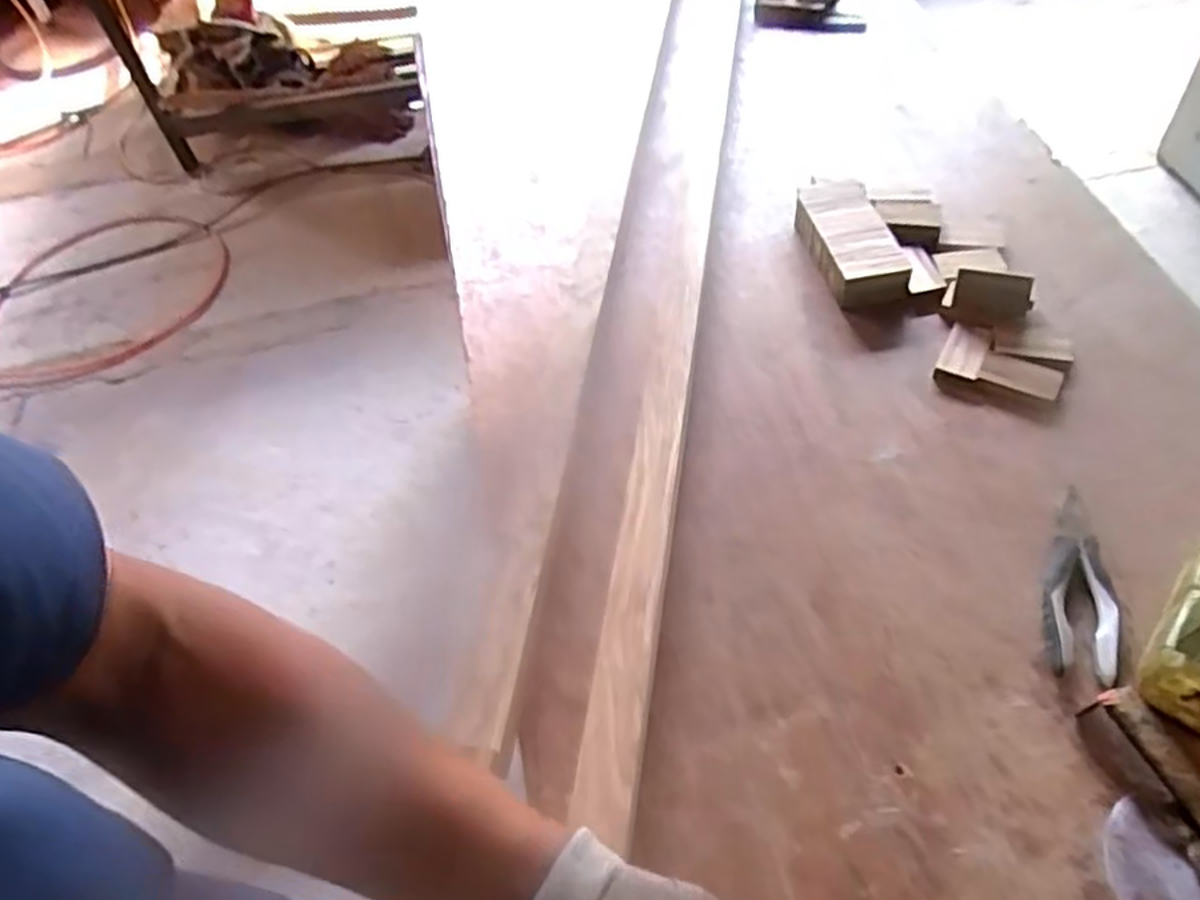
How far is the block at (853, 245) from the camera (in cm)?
98.0
